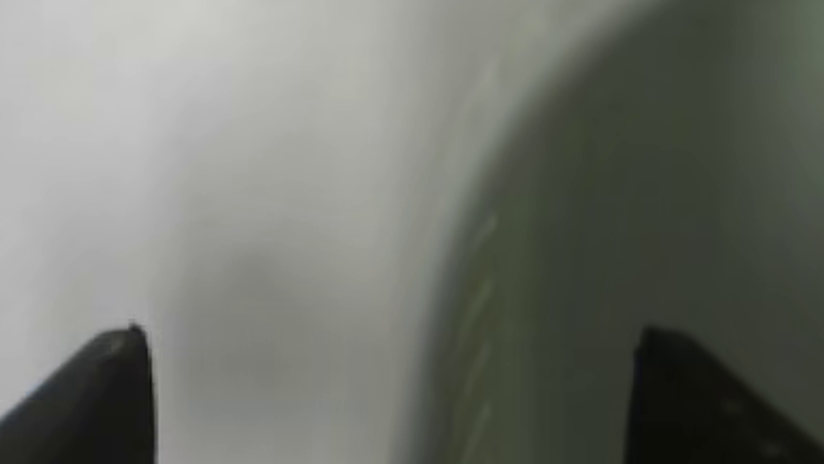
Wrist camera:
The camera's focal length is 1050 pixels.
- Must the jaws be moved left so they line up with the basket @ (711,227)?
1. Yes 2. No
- 2
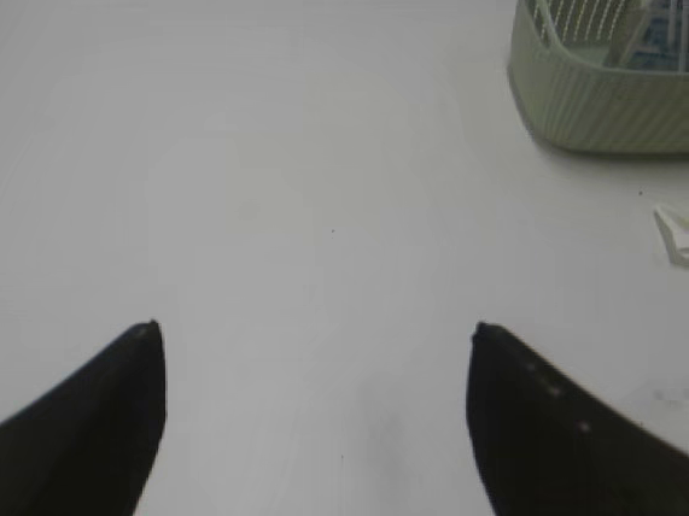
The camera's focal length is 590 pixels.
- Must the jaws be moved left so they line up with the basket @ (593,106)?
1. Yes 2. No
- 2
